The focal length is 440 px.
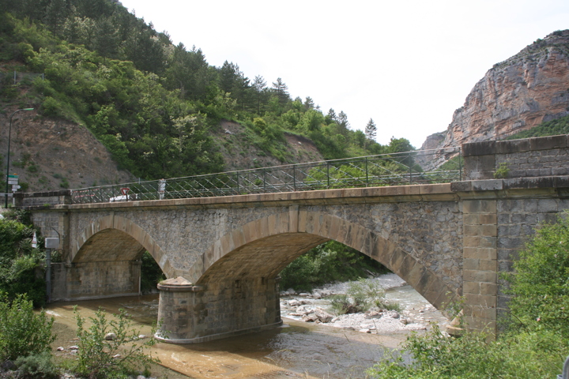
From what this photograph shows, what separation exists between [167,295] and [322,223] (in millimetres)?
6384

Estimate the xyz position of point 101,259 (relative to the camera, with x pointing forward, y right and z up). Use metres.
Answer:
(22.89, -9.48, -3.62)

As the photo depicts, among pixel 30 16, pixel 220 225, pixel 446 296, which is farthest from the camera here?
pixel 30 16

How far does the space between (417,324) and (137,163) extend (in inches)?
1143

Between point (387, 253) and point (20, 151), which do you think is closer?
point (387, 253)

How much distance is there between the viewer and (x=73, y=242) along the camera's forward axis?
21.4 meters

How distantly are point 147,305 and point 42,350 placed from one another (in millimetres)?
11022

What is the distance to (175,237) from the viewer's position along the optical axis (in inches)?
606

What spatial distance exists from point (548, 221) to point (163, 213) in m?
12.2

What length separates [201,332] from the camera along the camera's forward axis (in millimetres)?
14727

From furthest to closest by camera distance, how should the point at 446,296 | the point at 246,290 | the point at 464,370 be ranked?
the point at 246,290 > the point at 446,296 > the point at 464,370

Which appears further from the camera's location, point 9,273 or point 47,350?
point 9,273

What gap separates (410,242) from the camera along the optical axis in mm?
9430

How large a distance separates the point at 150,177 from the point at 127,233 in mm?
21927

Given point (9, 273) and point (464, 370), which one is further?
point (9, 273)

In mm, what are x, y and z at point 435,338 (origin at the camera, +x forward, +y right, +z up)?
(6742, 2309, -2273)

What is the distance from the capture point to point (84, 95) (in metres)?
39.6

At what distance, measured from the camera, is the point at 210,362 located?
12.9 m

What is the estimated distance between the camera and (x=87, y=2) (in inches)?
2365

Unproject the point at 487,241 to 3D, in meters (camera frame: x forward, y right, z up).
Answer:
(8.22, 3.77, -0.96)

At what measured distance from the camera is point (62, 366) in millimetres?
10617

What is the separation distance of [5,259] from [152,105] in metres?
25.2

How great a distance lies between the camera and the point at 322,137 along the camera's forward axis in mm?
65188
